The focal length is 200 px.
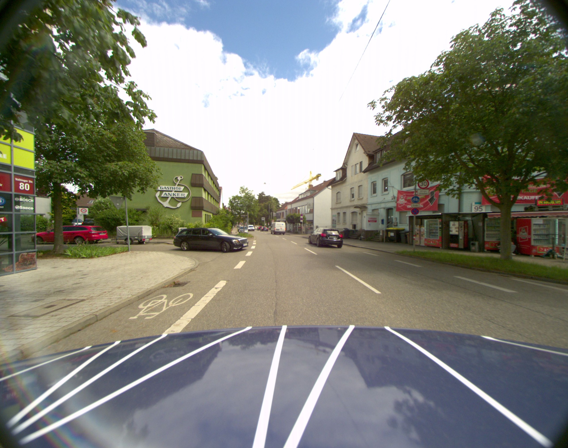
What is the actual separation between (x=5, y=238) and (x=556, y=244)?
22.6m

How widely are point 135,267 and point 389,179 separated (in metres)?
20.8

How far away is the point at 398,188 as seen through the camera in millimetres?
18407

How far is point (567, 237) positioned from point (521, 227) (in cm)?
156

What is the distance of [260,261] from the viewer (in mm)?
9279

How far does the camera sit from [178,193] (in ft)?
79.0

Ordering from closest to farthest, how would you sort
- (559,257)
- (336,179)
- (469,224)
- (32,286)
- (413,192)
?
(32,286) < (559,257) < (469,224) < (413,192) < (336,179)

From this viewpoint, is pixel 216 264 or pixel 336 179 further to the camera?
pixel 336 179

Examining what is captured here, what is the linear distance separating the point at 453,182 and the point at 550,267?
5.49m

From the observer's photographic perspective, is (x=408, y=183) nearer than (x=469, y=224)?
No

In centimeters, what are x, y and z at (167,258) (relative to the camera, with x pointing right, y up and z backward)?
(-625, -173, -1061)

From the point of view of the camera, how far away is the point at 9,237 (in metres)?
6.41

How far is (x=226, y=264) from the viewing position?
888 cm

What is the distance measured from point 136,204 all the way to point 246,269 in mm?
22408

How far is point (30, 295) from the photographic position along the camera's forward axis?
17.0ft

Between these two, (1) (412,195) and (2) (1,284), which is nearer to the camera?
(2) (1,284)

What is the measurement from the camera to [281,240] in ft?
69.7

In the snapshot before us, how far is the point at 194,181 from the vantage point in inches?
962

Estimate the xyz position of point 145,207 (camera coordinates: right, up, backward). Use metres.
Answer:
(-14.92, 1.95, -21.29)

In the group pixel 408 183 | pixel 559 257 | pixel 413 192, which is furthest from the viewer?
pixel 408 183

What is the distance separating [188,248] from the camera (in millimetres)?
12412

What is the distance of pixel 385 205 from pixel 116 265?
69.1 feet

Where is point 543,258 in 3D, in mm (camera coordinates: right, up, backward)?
(12693, -1560, -9790)
